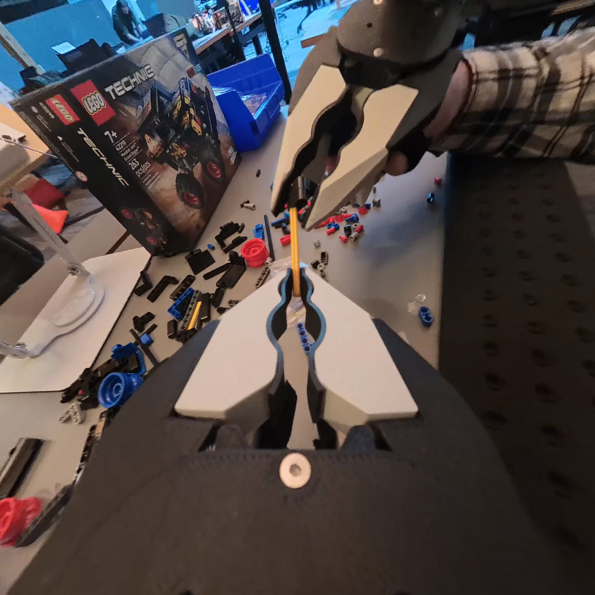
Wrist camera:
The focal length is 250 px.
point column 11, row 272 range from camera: 1009 mm
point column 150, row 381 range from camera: 72 mm
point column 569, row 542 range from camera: 109 mm
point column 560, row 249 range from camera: 186 mm
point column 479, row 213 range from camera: 228 mm
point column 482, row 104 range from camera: 220 mm
